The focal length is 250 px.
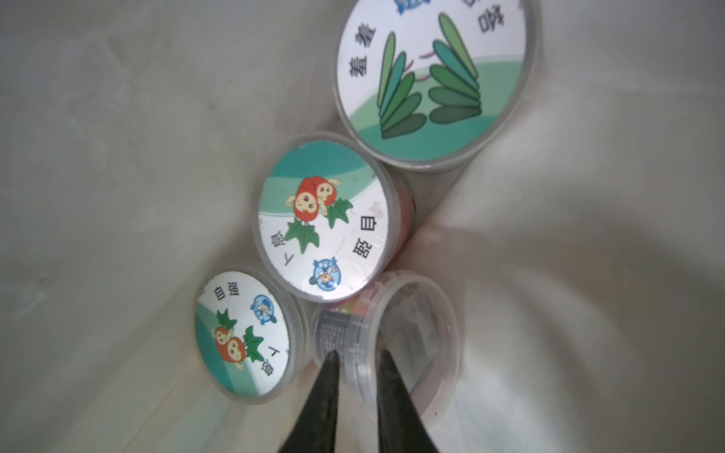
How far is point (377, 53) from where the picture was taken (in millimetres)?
109

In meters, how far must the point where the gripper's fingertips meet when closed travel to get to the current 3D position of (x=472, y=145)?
0.09

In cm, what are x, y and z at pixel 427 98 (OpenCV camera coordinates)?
(2.8, -4.8, 10.3)

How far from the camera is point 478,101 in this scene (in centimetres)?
9.4

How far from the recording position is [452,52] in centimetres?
9.6

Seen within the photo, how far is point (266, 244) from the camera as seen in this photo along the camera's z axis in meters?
0.14

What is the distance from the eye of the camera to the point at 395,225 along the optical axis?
0.405 ft

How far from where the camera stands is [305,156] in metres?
0.13

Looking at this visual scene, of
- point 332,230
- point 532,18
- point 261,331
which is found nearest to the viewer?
point 532,18

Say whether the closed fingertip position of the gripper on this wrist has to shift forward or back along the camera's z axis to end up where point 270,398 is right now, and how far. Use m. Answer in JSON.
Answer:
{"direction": "forward", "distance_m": 0.055}

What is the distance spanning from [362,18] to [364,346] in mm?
128

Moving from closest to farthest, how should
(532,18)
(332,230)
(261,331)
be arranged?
(532,18), (332,230), (261,331)

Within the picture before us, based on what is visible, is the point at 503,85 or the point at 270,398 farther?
the point at 270,398

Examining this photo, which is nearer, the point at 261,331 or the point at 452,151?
the point at 452,151

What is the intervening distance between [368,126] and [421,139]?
2.6 centimetres

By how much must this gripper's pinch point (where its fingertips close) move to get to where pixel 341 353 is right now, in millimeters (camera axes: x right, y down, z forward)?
(-8, 3, 19)

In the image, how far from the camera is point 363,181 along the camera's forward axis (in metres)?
0.12

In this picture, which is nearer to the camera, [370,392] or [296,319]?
[370,392]

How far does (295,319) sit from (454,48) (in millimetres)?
141

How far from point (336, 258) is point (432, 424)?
0.09 m

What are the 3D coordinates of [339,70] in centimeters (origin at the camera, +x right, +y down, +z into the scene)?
(-0.9, -6.6, 11.8)

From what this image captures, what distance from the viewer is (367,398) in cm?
10.2

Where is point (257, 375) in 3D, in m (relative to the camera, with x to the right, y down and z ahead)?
(-0.060, 0.084, 0.152)

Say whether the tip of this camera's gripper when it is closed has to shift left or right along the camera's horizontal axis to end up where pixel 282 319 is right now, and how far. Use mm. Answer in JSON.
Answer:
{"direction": "left", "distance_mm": 43}

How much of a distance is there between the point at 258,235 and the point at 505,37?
137 mm

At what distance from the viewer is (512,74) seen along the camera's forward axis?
88 mm

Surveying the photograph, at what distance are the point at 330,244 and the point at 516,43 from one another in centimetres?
10.4
